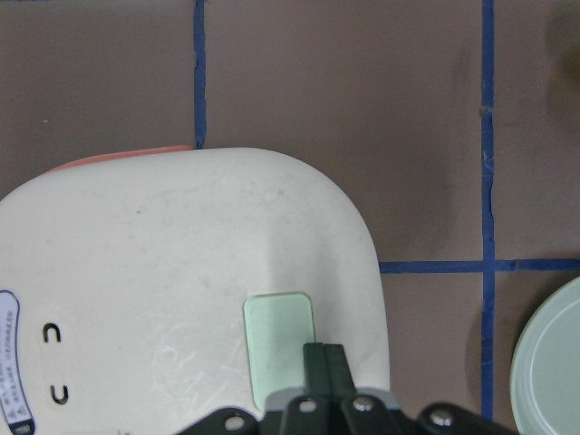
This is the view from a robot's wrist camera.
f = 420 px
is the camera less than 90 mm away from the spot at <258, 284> No
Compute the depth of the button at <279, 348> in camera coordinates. Roughly 187 mm
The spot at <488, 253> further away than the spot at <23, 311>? Yes
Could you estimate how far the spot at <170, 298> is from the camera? Roughly 194 mm
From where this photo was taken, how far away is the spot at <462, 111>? Roughly 356 mm
